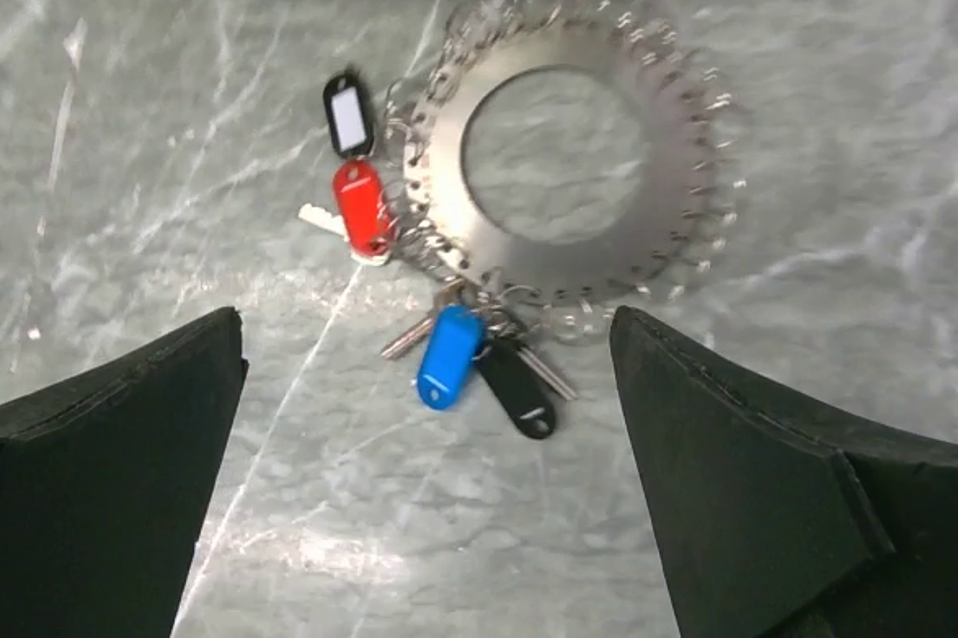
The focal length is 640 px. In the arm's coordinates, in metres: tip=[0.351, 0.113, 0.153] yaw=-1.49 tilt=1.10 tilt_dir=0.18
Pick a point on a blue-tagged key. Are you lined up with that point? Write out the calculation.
Blue-tagged key: at (459, 332)
Spot straight below the gripper: (496, 351)
Error right in the image ~ -0.014 m
Error up in the image ~ 0.008 m
Image right, in the arm's axes = (cos(yaw), sin(yaw)) = (cos(-1.49), sin(-1.49)) = (0.081, -0.997)
Image up, in the arm's axes = (-sin(yaw), cos(yaw)) = (0.997, 0.081)
Move = error right * image right + error up * image up = -0.014 * (0.081, -0.997) + 0.008 * (0.997, 0.081) = (0.007, 0.015) m
Target = tip + move = (0.351, 0.113) + (0.007, 0.015) = (0.358, 0.128) m
Distance to move = sqrt(0.007**2 + 0.015**2) = 0.017 m
Lined up (within 0.02 m)? 0.017 < 0.02, so yes
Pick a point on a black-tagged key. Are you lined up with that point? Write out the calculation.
Black-tagged key: at (518, 385)
Spot straight below the gripper: (496, 351)
Error right in the image ~ 0.009 m
Error up in the image ~ -0.014 m
Image right, in the arm's axes = (cos(yaw), sin(yaw)) = (cos(-1.49), sin(-1.49)) = (0.081, -0.997)
Image up, in the arm's axes = (-sin(yaw), cos(yaw)) = (0.997, 0.081)
Move = error right * image right + error up * image up = 0.009 * (0.081, -0.997) + (-0.014) * (0.997, 0.081) = (-0.013, -0.010) m
Target = tip + move = (0.351, 0.113) + (-0.013, -0.010) = (0.338, 0.103) m
Distance to move = sqrt((-0.013)**2 + (-0.010)**2) = 0.016 m
Lined up (within 0.02 m)? 0.016 < 0.02, so yes
